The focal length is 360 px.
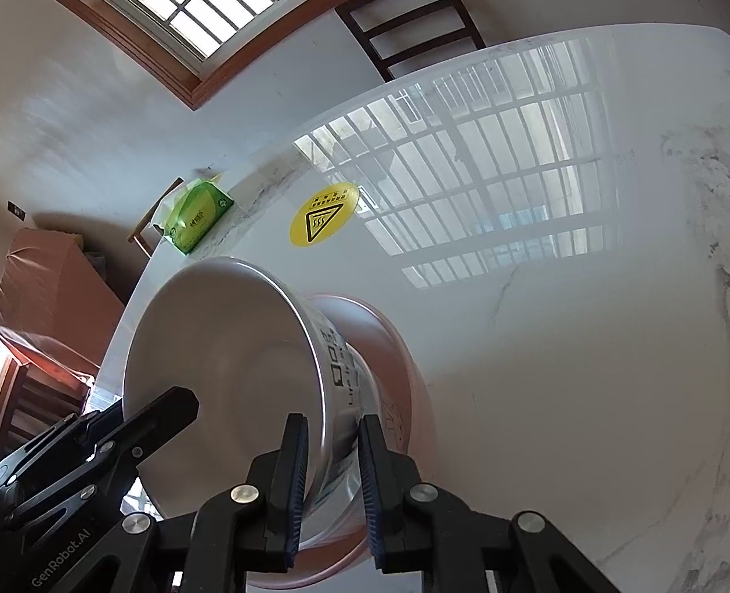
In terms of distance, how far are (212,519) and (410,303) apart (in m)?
0.213

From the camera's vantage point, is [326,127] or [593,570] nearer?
[593,570]

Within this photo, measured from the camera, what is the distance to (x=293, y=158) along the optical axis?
1.824 feet

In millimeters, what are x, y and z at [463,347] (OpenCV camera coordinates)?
(63, 31, 218)

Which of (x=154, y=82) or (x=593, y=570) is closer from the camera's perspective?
(x=593, y=570)

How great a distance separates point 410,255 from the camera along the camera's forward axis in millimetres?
287

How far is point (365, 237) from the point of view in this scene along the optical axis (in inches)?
13.06

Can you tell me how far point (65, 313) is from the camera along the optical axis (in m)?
1.652

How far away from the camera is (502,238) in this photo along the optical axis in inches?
9.72

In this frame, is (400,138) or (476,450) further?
(400,138)

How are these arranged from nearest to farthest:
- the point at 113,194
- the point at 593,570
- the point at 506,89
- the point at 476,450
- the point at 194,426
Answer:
the point at 593,570 → the point at 194,426 → the point at 476,450 → the point at 506,89 → the point at 113,194

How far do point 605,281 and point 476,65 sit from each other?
0.406 meters

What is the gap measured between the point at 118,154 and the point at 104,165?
0.150 m

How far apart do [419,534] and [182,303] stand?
0.445 ft

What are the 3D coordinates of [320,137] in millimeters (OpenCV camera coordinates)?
(-69, -264, 546)

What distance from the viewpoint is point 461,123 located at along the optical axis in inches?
13.99

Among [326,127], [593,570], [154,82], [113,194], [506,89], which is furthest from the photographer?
[113,194]

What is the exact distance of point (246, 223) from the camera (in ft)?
1.674

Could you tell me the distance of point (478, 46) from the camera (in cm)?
83.9

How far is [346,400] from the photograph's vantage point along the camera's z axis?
10.4 centimetres

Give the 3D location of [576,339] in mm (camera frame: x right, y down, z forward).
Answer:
(123, 21, 179)

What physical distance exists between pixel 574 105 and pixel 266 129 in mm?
1220

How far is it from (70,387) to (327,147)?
2.755 meters
